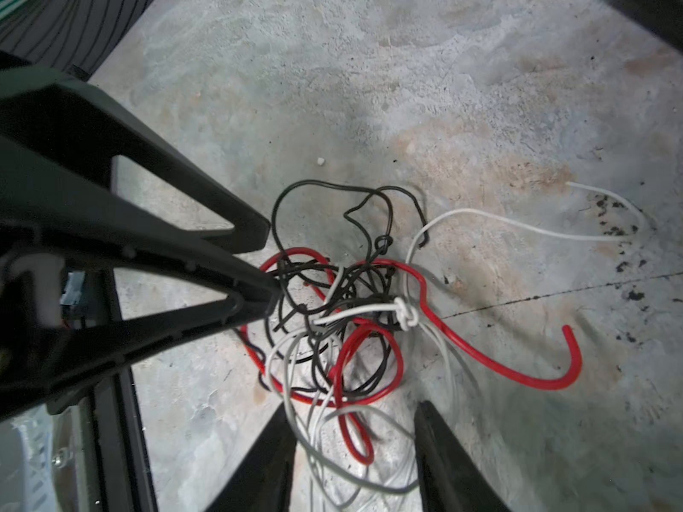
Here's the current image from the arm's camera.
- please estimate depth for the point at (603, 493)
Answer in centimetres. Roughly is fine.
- 10 cm
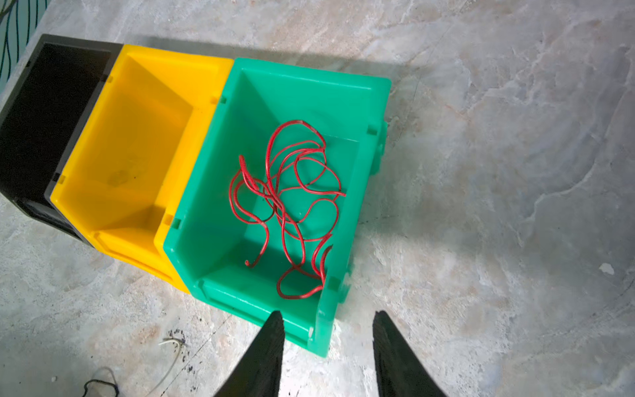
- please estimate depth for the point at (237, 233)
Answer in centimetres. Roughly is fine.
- 21 cm
